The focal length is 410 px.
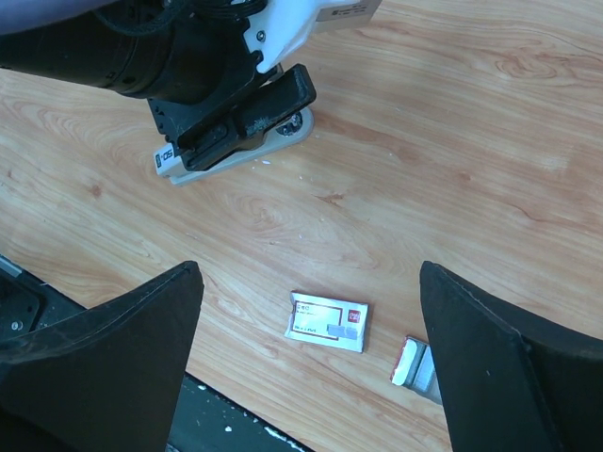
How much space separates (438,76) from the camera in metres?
0.342

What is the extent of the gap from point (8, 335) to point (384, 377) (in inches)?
15.81

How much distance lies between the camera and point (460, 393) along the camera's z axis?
0.350ft

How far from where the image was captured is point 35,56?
0.507 ft

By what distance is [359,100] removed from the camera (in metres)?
0.361

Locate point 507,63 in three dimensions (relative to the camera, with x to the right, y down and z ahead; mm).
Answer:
(170, -134, 326)

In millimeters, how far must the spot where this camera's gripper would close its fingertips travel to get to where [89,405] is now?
83

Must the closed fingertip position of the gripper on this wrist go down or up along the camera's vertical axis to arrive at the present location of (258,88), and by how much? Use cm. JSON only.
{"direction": "up", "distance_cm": 9.8}

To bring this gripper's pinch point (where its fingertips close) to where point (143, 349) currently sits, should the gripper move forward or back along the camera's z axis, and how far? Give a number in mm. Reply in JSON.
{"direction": "back", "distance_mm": 50}

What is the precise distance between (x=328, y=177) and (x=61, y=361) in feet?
1.010

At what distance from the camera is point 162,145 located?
0.420 metres

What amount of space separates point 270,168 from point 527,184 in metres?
0.218

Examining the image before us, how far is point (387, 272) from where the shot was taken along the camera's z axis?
13.31 inches

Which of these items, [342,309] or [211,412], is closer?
[342,309]

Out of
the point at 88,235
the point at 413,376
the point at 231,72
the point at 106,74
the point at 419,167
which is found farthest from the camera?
the point at 88,235

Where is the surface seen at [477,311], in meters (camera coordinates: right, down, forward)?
(0.042, 0.020, 0.094)

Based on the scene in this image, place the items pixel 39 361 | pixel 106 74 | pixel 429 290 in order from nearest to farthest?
pixel 39 361 → pixel 429 290 → pixel 106 74

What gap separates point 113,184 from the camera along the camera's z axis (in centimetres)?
43.4

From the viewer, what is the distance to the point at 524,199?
312mm

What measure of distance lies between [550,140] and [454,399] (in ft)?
0.907

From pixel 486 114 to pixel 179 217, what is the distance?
297 mm

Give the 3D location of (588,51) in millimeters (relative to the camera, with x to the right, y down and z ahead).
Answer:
(226, -137, 308)

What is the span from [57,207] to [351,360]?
36.0 cm

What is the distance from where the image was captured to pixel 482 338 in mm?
91

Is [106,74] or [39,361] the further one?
[106,74]

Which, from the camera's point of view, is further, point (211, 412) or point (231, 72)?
point (211, 412)

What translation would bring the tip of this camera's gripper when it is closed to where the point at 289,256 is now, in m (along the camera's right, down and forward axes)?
(-0.008, 0.010, 0.216)
